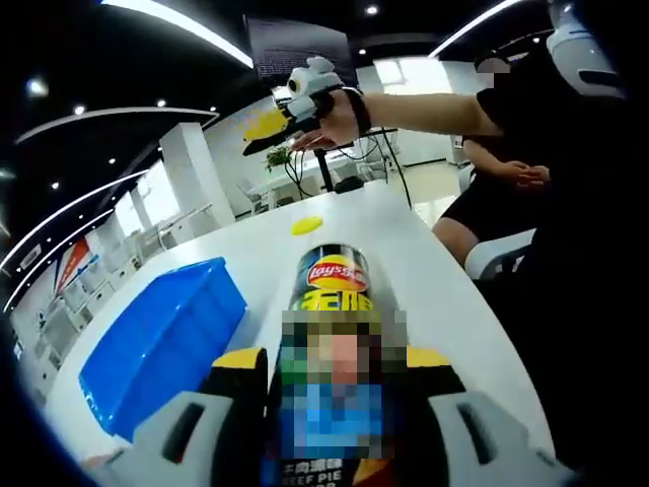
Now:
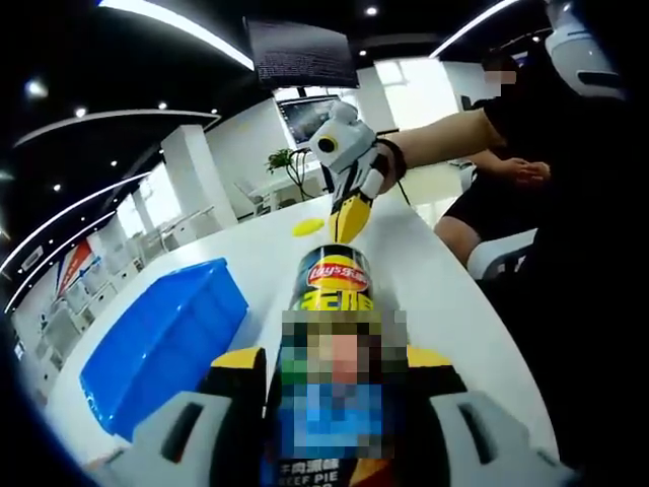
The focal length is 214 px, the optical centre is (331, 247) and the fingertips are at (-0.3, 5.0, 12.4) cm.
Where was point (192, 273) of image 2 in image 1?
[190, 272]
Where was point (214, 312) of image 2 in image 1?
[213, 312]
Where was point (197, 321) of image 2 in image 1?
[195, 320]
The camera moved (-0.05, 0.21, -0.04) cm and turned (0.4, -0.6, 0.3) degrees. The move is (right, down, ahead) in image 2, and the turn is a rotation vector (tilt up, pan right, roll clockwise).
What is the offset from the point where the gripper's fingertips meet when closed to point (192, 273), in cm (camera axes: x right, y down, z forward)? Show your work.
In image 1: (190, 272)
Lens distortion: too large to triangulate
Estimated depth ~ 23.2 cm
Right of the camera ~ -18.0 cm
Down from the camera ~ 3.4 cm
From the fingertips = (right, down, depth) - fingertips = (-18.0, 3.4, 23.2) - (-0.3, 5.0, 12.4) = (-17.7, -1.6, 10.8) cm
Between the fingers? no
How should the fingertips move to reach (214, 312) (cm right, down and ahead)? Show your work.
In image 1: (213, 312)
Lens distortion: too large to triangulate
Estimated depth ~ 19.5 cm
Right of the camera ~ -12.5 cm
Down from the camera ~ 7.0 cm
From the fingertips = (right, down, depth) - fingertips = (-12.5, 7.0, 19.5) - (-0.3, 5.0, 12.4) = (-12.2, 2.0, 7.1) cm
Between the fingers? no
